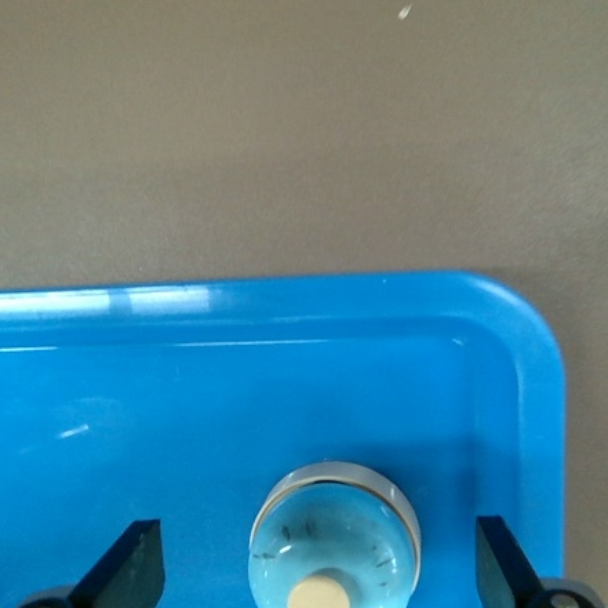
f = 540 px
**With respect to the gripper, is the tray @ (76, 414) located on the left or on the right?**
left

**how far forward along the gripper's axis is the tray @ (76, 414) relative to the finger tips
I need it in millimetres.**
54 millimetres

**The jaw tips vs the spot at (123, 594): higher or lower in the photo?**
higher

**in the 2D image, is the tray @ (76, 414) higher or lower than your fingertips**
higher

